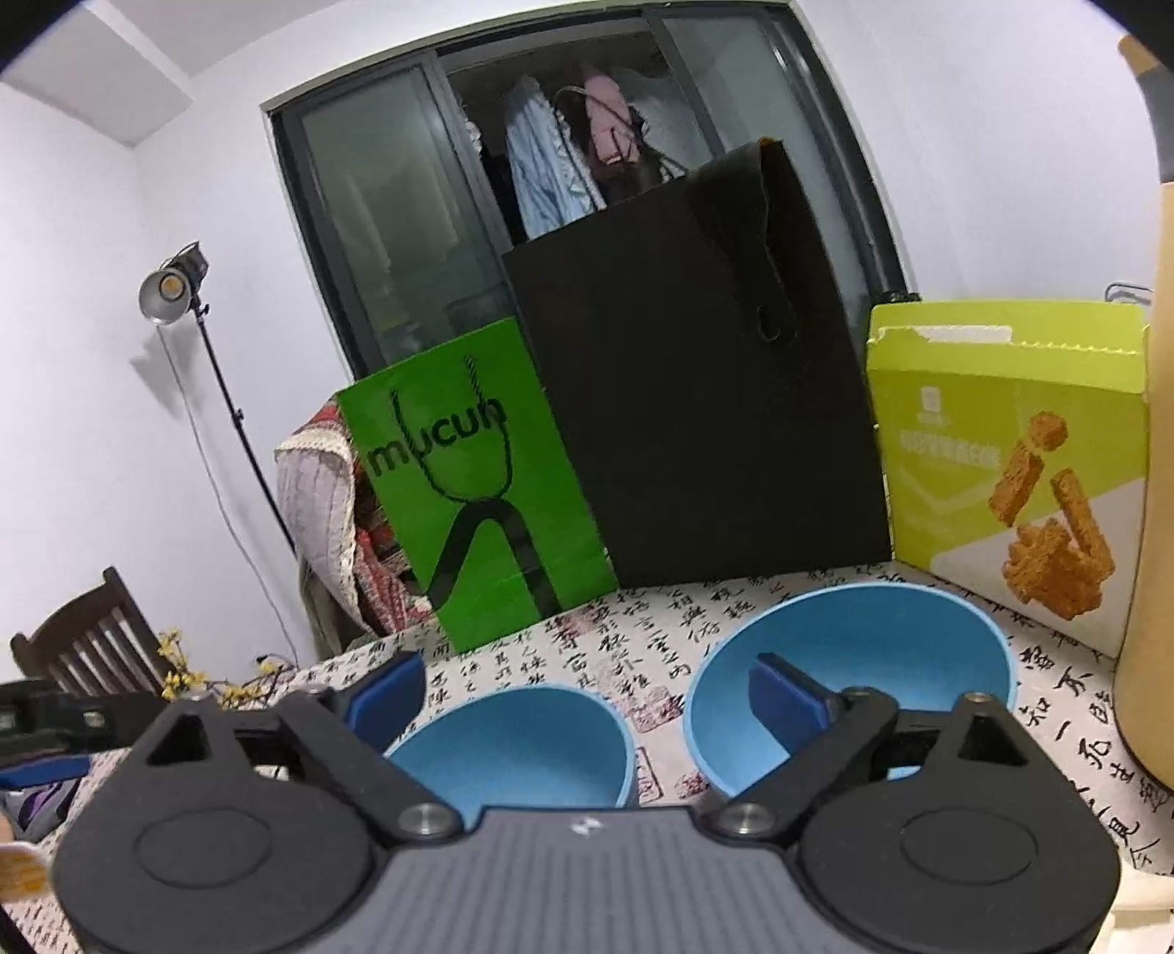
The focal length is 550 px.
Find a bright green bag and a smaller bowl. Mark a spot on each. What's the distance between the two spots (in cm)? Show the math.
Bright green bag: pixel (477, 484), depth: about 48.4 cm
Smaller bowl: pixel (528, 742), depth: about 30.2 cm
Gap across the image: about 17.7 cm
Depth gap = 48.4 - 30.2 = 18.2 cm
Distance = sqrt(gap across the image^2 + depth gap^2) = sqrt(17.7^2 + 18.2^2) = 25.4 cm
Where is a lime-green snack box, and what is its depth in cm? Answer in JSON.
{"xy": [1004, 455], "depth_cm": 25.4}
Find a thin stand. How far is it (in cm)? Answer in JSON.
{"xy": [238, 416], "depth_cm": 147.6}
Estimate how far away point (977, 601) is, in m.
0.311
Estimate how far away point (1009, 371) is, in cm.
23.0
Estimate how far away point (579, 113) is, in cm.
211.9
